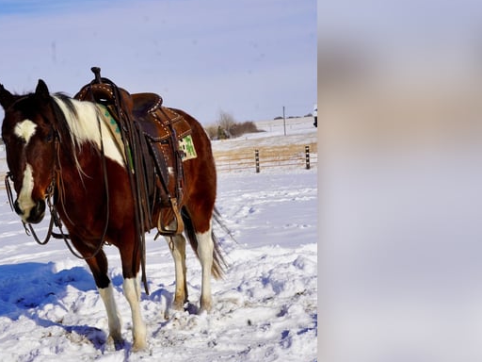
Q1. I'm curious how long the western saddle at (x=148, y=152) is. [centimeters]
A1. ~118.4cm

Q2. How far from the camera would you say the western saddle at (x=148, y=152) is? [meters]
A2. ~4.585m

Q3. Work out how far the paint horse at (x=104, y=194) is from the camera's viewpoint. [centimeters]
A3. ~433.7cm

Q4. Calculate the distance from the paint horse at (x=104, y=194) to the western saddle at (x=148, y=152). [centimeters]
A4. ~45.4cm

